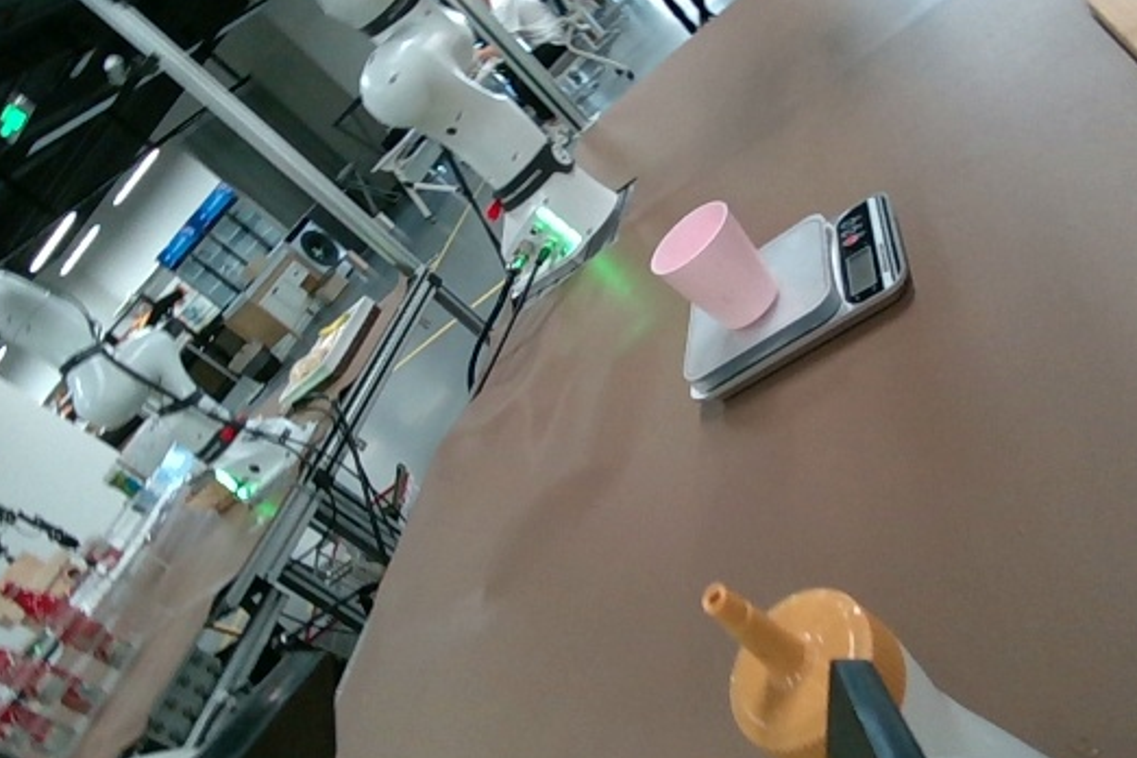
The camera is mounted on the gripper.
[request] If a hook dragged the scale at (839,271) horizontally until it lined up with the picture's centre, would it move right or left?
[reply] left
[request] Moving at the same steady speed straight from the camera, which could the gripper reach last, the pink cup or the orange cap at (791,645)?
[reply] the pink cup
